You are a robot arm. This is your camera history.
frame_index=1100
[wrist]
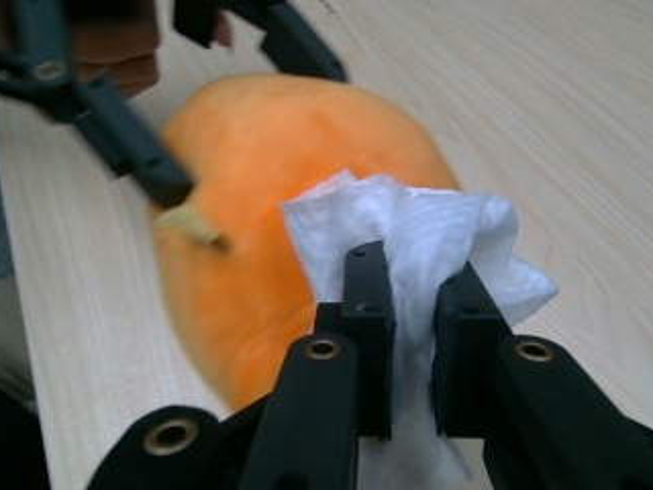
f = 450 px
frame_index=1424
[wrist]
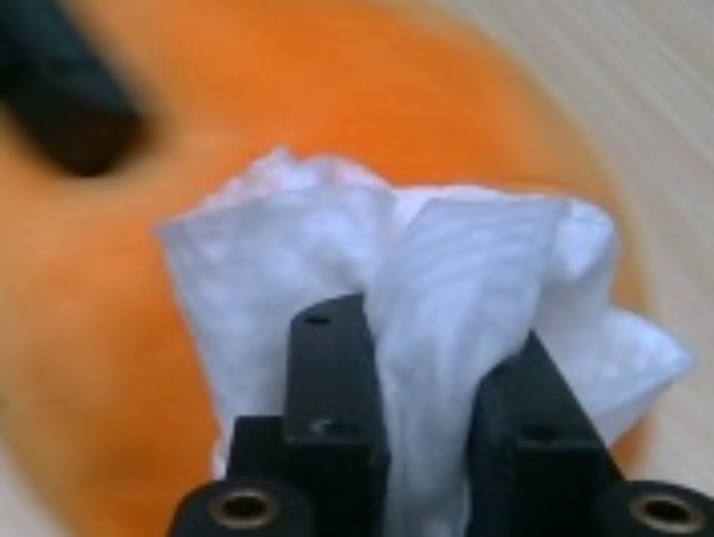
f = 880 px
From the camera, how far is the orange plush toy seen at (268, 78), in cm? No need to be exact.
Roughly 12cm from the viewpoint.
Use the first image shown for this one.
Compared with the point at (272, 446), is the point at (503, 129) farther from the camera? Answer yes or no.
Yes
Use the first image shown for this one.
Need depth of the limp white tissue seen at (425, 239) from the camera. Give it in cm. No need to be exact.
The limp white tissue seen at (425, 239) sits about 9cm away.
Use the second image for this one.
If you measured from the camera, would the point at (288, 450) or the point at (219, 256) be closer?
The point at (288, 450) is the nearer one.
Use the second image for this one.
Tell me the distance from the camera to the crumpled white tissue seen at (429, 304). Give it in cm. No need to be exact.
It's 9cm away.
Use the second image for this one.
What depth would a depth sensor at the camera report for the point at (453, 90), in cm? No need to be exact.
The point at (453, 90) sits about 12cm away.
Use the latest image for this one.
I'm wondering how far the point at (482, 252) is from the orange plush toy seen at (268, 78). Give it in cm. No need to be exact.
They're about 4cm apart.
